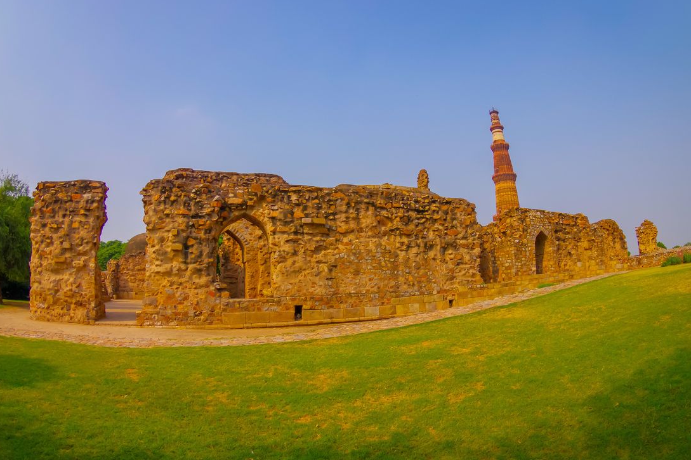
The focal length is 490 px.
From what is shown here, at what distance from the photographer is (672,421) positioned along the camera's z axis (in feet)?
17.6

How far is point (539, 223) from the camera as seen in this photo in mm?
23474

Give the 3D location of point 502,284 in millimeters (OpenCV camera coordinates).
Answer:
(5803, 2033, 18294)

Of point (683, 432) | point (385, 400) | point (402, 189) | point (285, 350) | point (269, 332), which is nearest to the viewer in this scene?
point (683, 432)

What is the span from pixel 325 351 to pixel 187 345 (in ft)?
12.2

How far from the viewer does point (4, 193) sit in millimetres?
26292

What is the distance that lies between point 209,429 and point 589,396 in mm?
5135

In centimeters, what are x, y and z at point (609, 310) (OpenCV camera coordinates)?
(509, 155, 960)

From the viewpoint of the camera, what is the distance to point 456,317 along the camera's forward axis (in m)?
13.2

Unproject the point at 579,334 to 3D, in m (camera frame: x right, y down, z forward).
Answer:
(4.14, 1.85, 8.78)

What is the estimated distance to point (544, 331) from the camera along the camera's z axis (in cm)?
954

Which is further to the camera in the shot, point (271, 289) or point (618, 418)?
point (271, 289)

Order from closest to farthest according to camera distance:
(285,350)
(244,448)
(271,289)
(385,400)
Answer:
(244,448) → (385,400) → (285,350) → (271,289)

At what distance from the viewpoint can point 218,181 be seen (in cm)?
1658

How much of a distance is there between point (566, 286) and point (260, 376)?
404 inches

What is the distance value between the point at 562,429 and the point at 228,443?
13.8 feet

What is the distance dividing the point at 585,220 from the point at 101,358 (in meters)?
23.2

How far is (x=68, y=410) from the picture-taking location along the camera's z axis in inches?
280

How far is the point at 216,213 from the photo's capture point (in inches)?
635

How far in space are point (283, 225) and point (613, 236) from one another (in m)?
18.6

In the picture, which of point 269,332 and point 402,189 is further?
point 402,189

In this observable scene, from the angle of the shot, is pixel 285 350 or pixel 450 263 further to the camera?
pixel 450 263

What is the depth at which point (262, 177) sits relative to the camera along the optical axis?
1742 centimetres
